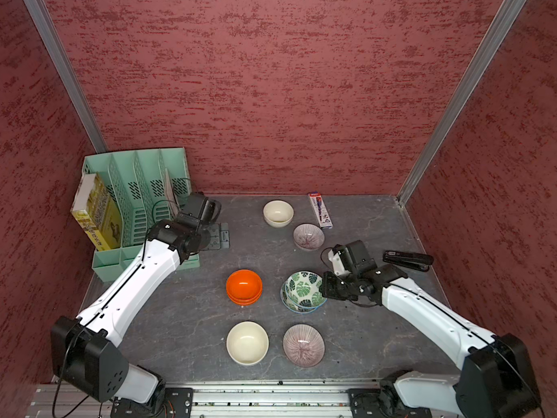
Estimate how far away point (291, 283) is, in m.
0.872
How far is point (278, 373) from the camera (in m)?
0.803
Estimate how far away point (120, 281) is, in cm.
47.6
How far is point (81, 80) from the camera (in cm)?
89.6
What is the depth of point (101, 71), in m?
0.877
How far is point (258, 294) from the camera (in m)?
0.882
